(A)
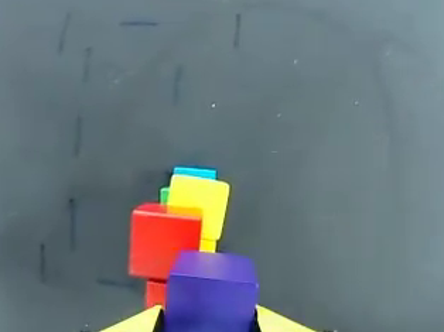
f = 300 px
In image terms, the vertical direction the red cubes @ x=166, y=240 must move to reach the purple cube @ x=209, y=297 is down.
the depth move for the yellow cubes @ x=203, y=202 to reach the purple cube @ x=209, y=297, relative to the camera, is closer
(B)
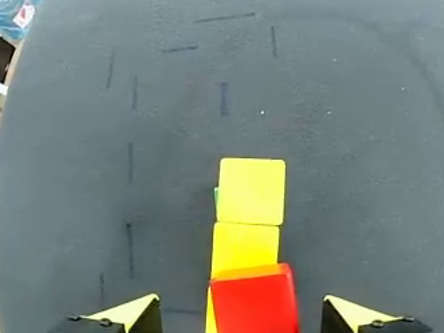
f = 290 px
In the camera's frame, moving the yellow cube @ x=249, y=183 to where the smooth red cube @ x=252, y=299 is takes 0 inches to the right, 2 inches down and 1 inch back.
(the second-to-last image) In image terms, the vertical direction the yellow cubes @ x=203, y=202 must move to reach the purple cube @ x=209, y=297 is down.
